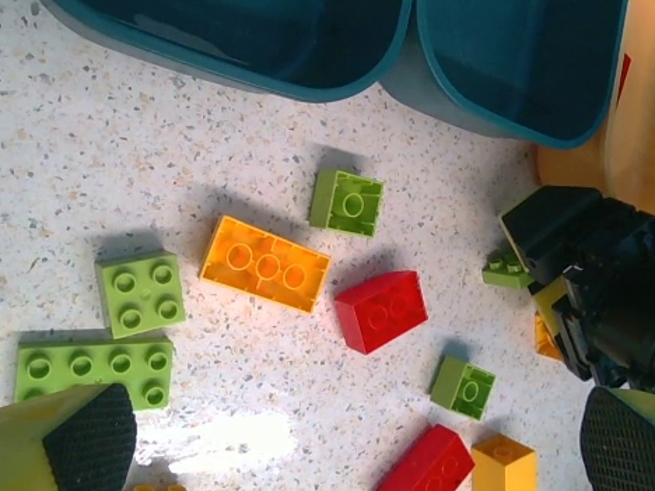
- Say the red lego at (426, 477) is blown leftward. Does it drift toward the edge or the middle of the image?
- The middle.
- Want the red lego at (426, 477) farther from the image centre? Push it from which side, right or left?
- Left.
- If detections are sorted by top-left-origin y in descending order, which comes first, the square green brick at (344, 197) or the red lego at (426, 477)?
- The red lego.
